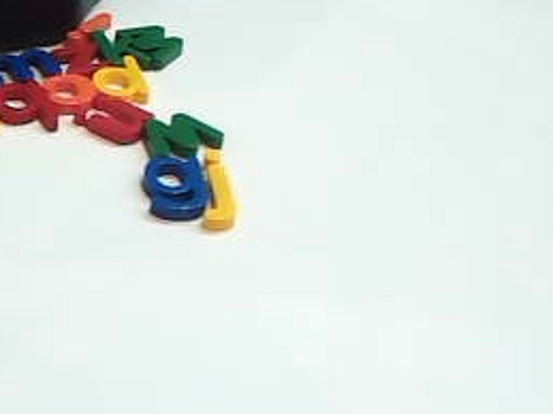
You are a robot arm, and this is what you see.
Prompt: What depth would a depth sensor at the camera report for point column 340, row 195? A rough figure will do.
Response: 37 centimetres.

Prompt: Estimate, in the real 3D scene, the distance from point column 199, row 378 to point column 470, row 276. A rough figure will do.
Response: 11 centimetres.

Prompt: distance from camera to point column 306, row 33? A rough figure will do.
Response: 47 centimetres.

